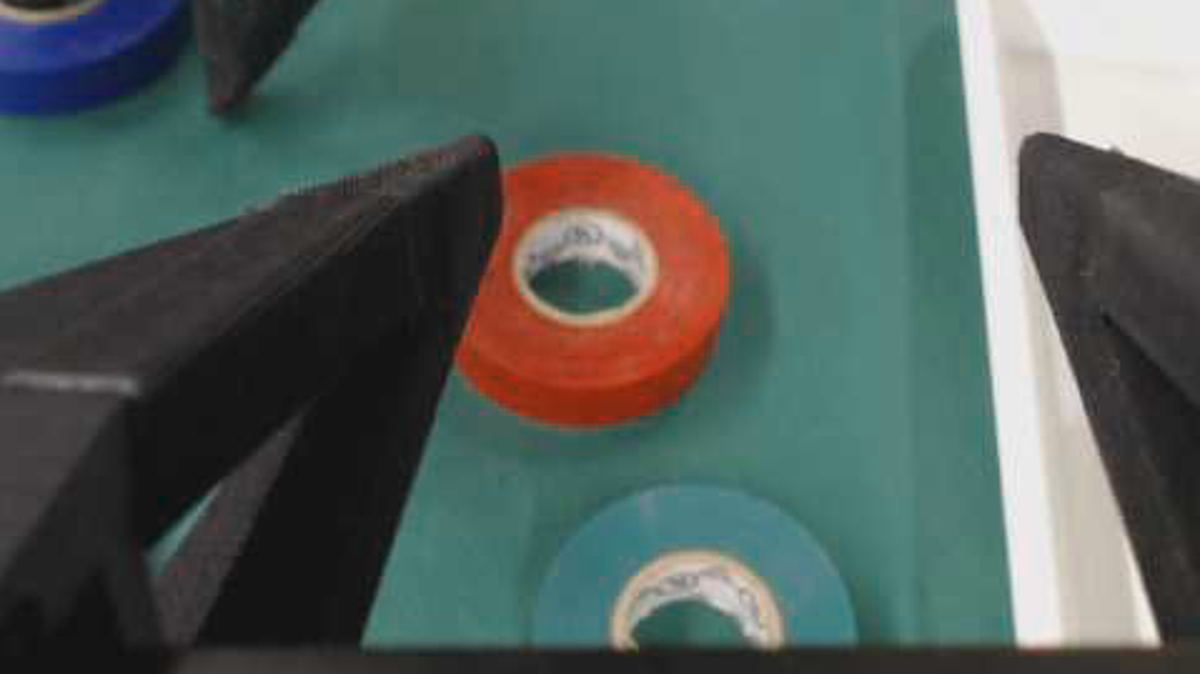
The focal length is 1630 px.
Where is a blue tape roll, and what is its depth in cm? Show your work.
Location: (662, 547)
Edges: (551, 568), (832, 565)
Size in pixels = √((832 − 551)² + (568 − 565)²) = 281 px
Physical size ≈ 6.1 cm
Depth = focal length × physical size ÷ size in pixels = 1630 × 6.1 ÷ 281 = 35.4 cm
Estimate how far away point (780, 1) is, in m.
0.49
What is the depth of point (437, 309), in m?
0.14
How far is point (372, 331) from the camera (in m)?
0.12
